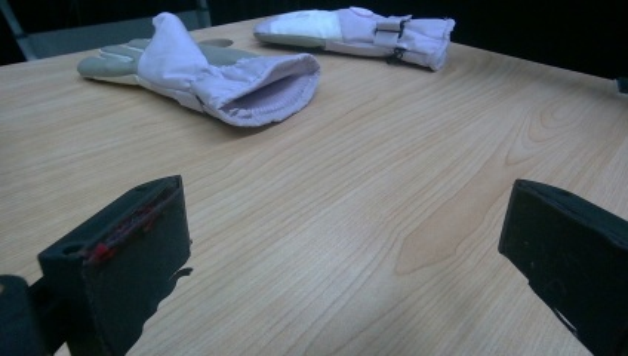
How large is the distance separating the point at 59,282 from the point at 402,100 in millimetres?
290

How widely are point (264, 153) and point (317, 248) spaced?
93 mm

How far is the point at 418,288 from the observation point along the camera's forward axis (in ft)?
0.472

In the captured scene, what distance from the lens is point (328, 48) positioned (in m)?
0.388

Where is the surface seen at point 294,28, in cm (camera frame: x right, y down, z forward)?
(-2.5, -18.2, 39.0)

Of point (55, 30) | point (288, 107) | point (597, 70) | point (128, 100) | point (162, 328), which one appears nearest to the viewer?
point (162, 328)

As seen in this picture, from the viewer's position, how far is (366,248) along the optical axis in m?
0.162

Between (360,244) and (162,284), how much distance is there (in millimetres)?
108

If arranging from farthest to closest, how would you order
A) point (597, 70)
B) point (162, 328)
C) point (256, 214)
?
point (597, 70) > point (256, 214) > point (162, 328)

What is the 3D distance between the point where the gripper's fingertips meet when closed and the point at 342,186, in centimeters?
8.8

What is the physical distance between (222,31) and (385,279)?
46.5 cm

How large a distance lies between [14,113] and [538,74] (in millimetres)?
513

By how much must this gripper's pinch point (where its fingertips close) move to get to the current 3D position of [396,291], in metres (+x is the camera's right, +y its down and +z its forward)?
(0.027, 0.043, 0.029)

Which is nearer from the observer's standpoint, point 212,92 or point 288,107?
point 212,92

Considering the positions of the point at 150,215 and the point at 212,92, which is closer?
the point at 150,215

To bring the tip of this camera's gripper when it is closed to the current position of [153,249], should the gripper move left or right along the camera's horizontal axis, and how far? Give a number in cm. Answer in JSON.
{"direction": "left", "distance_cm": 4.5}

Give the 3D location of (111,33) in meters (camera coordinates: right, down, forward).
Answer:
(-0.884, -0.632, 1.391)

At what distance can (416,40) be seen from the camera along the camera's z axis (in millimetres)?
349

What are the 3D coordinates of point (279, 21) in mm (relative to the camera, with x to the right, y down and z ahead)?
(-44, -197, 404)

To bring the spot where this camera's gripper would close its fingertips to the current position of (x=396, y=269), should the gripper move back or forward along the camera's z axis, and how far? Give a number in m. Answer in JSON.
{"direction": "forward", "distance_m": 0.039}

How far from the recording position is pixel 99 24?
4.438 feet

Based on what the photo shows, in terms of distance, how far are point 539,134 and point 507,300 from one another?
17.0 centimetres

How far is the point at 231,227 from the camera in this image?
0.173 metres

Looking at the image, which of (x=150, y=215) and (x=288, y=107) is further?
(x=288, y=107)

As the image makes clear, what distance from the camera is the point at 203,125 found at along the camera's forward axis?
0.261 meters

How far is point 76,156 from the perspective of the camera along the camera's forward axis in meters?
0.225

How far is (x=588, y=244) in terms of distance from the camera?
65 millimetres
